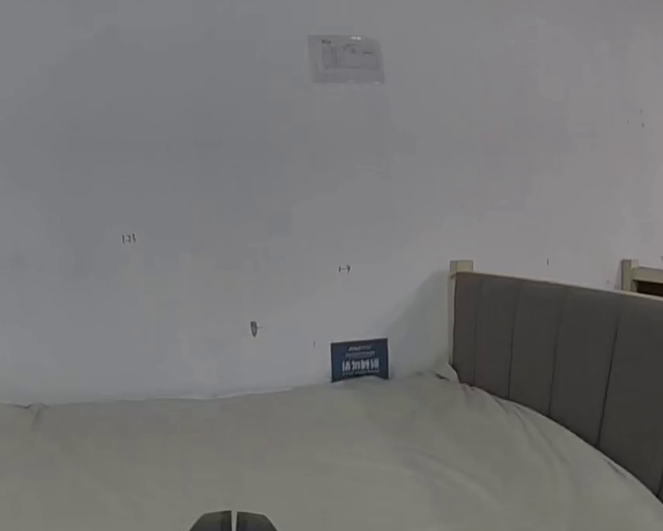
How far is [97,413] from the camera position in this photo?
97.5 centimetres

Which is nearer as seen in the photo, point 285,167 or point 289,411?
point 289,411

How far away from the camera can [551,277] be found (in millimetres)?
1472

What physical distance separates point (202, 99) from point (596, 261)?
147.9cm

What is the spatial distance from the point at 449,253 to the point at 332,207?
0.40 m

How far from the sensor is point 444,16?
4.470 ft

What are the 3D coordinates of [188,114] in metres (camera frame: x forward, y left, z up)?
(1.185, 0.392, 0.445)

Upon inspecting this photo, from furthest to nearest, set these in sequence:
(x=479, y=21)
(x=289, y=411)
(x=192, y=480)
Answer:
(x=479, y=21), (x=289, y=411), (x=192, y=480)

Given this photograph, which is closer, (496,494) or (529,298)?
(496,494)

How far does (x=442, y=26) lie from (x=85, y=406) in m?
1.62

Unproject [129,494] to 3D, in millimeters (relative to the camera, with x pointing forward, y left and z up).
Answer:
(608, 328, -379)

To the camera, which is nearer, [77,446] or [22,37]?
[77,446]

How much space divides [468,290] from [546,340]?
0.36m

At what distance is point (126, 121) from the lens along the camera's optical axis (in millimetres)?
1142

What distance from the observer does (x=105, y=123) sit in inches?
44.37

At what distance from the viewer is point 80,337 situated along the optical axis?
43.95 inches

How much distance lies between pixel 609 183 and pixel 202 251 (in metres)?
1.53

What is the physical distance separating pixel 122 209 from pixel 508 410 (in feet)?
3.66

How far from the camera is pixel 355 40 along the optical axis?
4.244 ft

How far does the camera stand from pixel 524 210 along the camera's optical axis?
1.44 metres

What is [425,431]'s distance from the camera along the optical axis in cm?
86.0

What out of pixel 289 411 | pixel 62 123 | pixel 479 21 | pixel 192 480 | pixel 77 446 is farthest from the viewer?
pixel 479 21

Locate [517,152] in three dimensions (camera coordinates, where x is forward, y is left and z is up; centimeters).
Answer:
(143.0, -64.6, 39.4)
